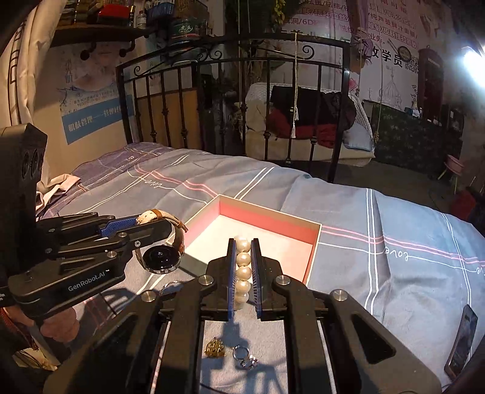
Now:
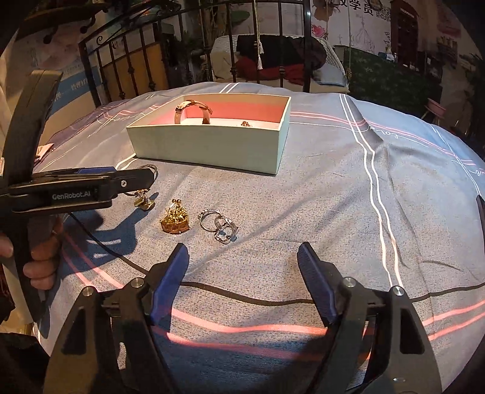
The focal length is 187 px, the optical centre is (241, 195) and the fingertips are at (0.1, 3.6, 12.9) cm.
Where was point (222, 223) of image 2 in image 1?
[248, 356]
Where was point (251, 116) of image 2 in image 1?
[282, 232]
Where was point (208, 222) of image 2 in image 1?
[238, 353]
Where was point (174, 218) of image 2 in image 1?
[214, 349]
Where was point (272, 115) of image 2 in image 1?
[303, 235]
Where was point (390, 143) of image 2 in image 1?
[396, 276]
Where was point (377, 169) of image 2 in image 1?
[375, 305]
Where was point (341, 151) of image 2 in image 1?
[351, 287]
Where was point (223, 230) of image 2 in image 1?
[247, 361]
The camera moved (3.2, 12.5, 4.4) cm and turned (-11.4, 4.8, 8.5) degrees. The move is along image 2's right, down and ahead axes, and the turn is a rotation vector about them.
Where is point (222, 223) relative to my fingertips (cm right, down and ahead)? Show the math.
Match in image 1: (248, 356)
Lens distortion: too large to triangulate
Estimated depth ≈ 14.3 cm
Right of the camera = (x − centre x) × depth ÷ focal length = (222 − 241) × 14.3 ÷ 187 = -1.5 cm
Down from the camera = (y − centre y) × depth ÷ focal length = (223 − 195) × 14.3 ÷ 187 = 2.1 cm
From the fingertips = (right, down, depth) − fingertips = (-1.5, 2.1, 14.3) − (0.1, 3.6, 12.9) = (-1.6, -1.5, 1.4) cm
Between the fingers? no
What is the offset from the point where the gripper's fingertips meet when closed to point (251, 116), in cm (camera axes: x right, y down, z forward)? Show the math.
Match in image 1: (282, 232)
Lens distortion: too large to triangulate
Estimated depth ≈ 29.7 cm
Right of the camera ≈ 1.6 cm
Down from the camera ≈ -13.4 cm
From the fingertips = (right, down, depth) − fingertips = (1.6, -13.4, 29.7) − (0.1, 3.6, 12.9) = (1.5, -17.0, 16.8) cm
Between the fingers? no
